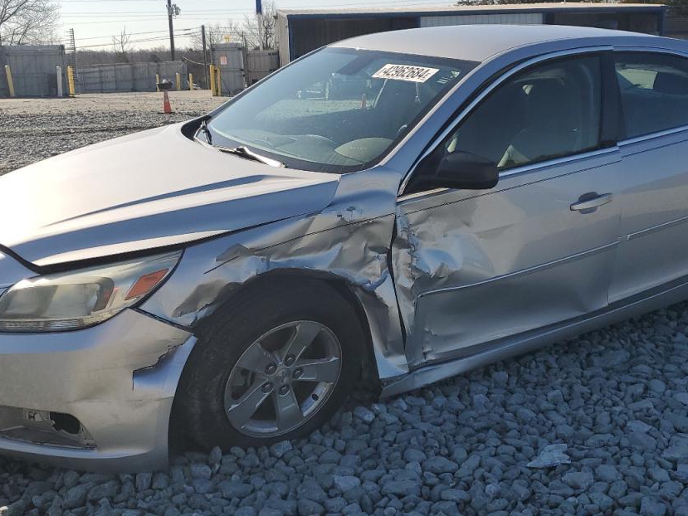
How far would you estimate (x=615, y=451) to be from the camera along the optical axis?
3507mm

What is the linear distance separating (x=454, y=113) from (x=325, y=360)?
1.21m

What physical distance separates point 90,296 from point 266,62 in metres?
35.4

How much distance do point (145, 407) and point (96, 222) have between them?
701 mm

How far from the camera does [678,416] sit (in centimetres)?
379

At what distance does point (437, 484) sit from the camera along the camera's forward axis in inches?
129

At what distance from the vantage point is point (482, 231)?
12.1 feet

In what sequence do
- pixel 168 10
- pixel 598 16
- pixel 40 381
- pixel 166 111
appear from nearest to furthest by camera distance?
pixel 40 381 → pixel 166 111 → pixel 598 16 → pixel 168 10

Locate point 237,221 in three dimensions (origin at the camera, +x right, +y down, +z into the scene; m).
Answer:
(-0.39, -0.13, 3.20)

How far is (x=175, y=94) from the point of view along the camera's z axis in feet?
143

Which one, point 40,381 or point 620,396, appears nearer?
point 40,381

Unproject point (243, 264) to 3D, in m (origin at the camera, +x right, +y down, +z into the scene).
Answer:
(-0.37, 0.02, 3.17)

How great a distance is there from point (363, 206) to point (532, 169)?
90 centimetres

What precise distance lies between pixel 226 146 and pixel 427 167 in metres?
1.08

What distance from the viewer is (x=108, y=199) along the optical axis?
3.40m

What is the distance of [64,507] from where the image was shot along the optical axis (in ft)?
10.2

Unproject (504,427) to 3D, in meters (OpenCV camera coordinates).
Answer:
(0.69, 0.73, 3.69)

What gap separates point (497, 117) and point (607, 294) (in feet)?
3.51

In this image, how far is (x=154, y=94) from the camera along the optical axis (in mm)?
42430

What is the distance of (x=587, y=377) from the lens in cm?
419

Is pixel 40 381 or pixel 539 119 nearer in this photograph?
pixel 40 381

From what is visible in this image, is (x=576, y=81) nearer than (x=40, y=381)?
No

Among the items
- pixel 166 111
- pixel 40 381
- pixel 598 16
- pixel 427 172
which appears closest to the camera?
pixel 40 381
